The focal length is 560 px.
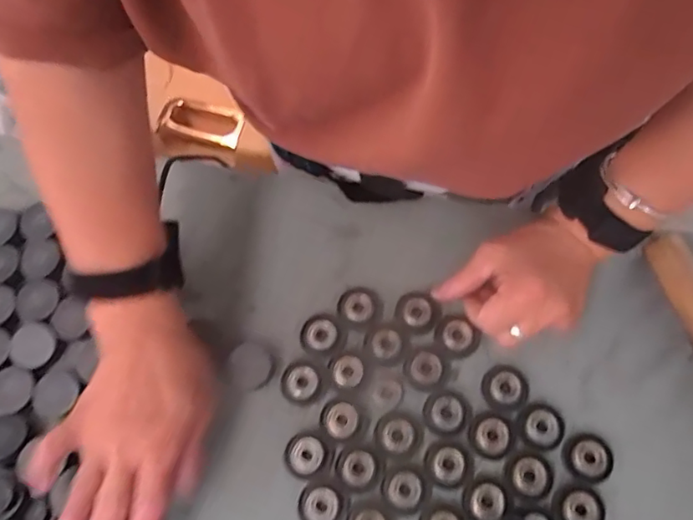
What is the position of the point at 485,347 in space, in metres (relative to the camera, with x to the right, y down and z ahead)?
(0.103, 0.065, 0.419)

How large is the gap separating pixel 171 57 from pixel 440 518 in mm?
326

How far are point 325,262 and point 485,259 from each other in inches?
4.92

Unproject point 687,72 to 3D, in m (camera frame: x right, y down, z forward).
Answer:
(0.144, -0.079, 0.238)

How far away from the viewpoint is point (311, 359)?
1.380 feet

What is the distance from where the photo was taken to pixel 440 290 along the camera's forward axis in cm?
42.0

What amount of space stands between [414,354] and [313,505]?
125 millimetres

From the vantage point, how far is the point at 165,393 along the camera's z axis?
34.5cm

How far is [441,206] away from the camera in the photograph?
1.485 ft

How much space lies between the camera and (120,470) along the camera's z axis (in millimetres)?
342

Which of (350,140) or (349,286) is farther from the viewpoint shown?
(349,286)

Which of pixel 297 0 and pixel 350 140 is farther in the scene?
pixel 350 140

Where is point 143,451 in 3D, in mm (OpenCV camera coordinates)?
(-123, 115, 340)

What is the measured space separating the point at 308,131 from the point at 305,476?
23.9 cm

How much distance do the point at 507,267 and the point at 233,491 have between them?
0.243 m

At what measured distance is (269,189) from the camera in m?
0.482

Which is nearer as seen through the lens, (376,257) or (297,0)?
(297,0)

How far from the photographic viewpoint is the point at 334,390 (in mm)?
410

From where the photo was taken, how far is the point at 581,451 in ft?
1.254

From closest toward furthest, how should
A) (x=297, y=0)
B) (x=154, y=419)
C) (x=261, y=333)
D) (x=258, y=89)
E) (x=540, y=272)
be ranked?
(x=297, y=0), (x=258, y=89), (x=154, y=419), (x=540, y=272), (x=261, y=333)

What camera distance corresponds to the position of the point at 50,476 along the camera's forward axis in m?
0.355

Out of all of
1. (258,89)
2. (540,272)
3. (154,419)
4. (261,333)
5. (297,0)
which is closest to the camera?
(297,0)

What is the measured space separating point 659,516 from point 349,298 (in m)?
0.257
